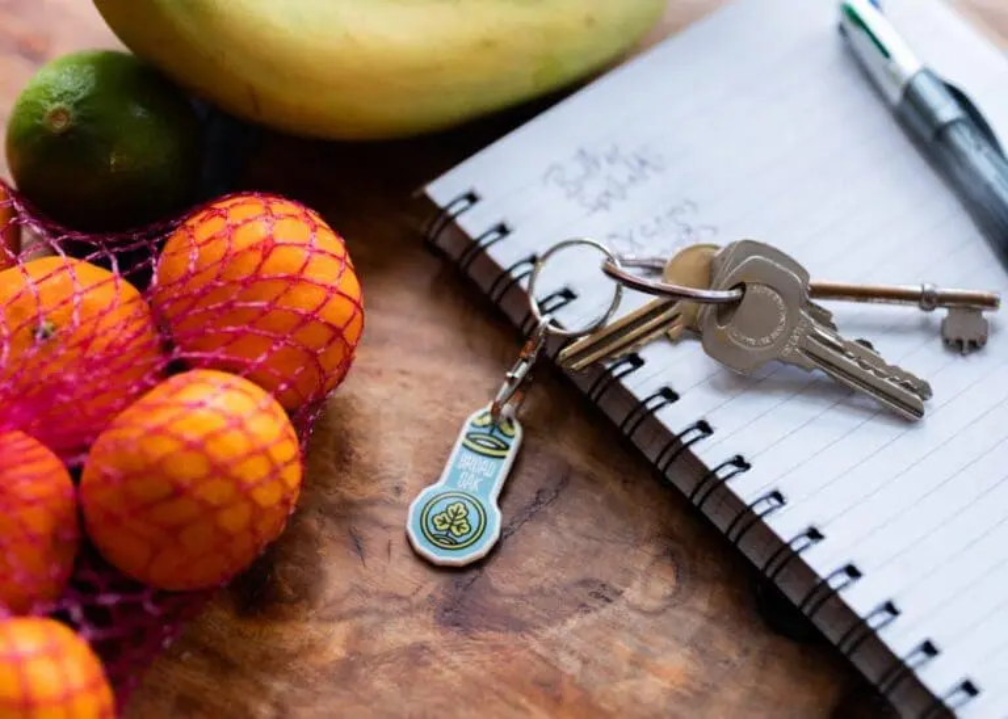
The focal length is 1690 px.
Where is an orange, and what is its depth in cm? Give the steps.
Location: (190, 482)
Edges: (109, 560), (274, 400)
Size in pixels = √((274 - 109)² + (560 - 400)²) = 230 px
Real size ≈ 4.9 cm
Depth = focal length · real size / size in pixels = 1690 · 4.9 / 230 = 36.0 cm
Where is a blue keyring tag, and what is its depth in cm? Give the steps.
Location: (466, 493)
Edges: (433, 563), (503, 415)
Size in pixels = √((503 - 433)² + (563 - 415)²) = 164 px
Real size ≈ 4.0 cm
Depth = focal length · real size / size in pixels = 1690 · 4.0 / 164 = 41.2 cm
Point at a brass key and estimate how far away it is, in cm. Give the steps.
Location: (647, 314)
Edges: (575, 370), (719, 248)
Size in pixels = √((719 - 575)² + (370 - 248)²) = 189 px
Real size ≈ 4.8 cm
Depth = focal length · real size / size in pixels = 1690 · 4.8 / 189 = 42.9 cm
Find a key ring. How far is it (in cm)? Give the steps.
Location: (545, 328)
Edges: (494, 421), (597, 242)
Size in pixels = √((597 - 494)² + (421 - 242)²) = 207 px
Real size ≈ 5.3 cm
Depth = focal length · real size / size in pixels = 1690 · 5.3 / 207 = 43.3 cm
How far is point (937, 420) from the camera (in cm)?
41.7
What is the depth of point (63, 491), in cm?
36.6
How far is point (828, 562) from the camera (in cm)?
39.4
